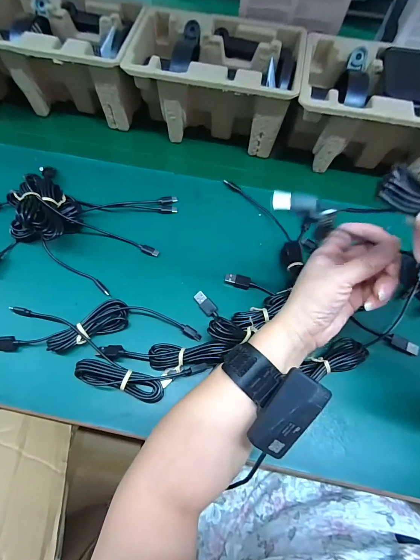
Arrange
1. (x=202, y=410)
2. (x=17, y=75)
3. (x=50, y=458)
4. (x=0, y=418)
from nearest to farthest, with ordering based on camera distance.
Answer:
(x=202, y=410)
(x=50, y=458)
(x=0, y=418)
(x=17, y=75)

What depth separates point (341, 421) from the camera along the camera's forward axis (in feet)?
1.015

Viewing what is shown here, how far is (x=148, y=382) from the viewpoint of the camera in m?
0.296

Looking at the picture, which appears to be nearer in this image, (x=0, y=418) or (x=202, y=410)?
(x=202, y=410)

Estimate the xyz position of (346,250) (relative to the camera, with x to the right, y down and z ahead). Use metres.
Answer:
(0.128, -0.027, 0.287)

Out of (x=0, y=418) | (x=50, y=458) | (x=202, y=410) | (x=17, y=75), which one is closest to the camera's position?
(x=202, y=410)

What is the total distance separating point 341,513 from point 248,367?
20.6 cm

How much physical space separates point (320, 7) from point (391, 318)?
0.429 m

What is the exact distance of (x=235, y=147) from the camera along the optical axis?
48.9 centimetres

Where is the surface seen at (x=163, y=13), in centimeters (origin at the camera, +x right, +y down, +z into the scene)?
(-6.8, -37.5, 43.4)

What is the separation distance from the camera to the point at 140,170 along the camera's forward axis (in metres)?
0.451

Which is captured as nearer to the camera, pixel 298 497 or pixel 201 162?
pixel 298 497

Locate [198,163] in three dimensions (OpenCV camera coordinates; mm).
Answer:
(-21, -190, 493)

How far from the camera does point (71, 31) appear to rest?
1.460ft

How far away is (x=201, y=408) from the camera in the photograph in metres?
0.248

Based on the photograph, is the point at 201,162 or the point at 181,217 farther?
the point at 201,162

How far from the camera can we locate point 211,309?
344 millimetres

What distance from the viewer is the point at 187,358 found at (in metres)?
0.307

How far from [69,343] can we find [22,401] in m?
0.075

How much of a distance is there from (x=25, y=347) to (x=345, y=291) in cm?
33.6

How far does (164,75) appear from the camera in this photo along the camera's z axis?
38.1cm

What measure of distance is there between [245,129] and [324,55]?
0.133 m

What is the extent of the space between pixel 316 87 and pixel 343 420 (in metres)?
0.452
